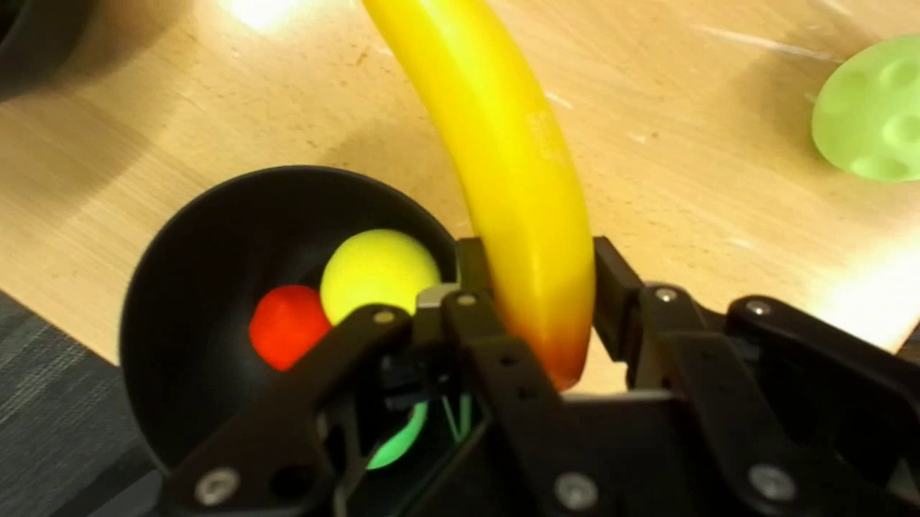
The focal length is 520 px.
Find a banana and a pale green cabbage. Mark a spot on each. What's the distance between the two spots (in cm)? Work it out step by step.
Banana: at (514, 165), depth ≈ 14.5 cm
Pale green cabbage: at (873, 115), depth ≈ 23.7 cm
Offset in the image plane ≈ 17.5 cm
Depth offset = 23.7 − 14.5 = 9.2 cm
Total distance = √(offset in the image plane² + depth offset²) = √(17.5² + 9.2²) = 19.8 cm
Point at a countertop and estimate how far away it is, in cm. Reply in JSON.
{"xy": [704, 180], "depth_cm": 28.4}
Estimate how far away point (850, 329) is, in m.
0.275
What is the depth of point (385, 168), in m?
0.306
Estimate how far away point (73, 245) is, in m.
0.329
